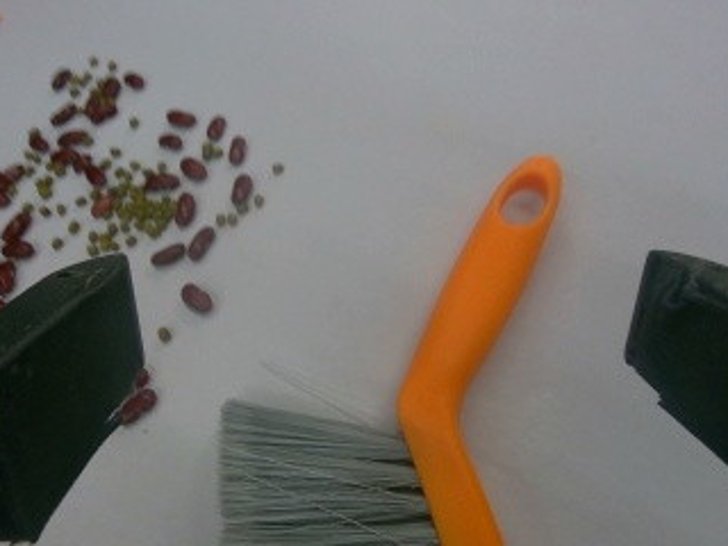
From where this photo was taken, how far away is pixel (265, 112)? about 245 mm
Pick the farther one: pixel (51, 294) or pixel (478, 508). pixel (478, 508)
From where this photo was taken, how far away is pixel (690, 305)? about 74 mm
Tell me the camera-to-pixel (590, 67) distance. about 233 mm
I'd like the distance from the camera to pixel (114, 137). about 250 mm
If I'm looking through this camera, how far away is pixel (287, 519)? about 151 mm
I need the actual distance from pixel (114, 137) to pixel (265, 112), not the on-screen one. about 80 mm
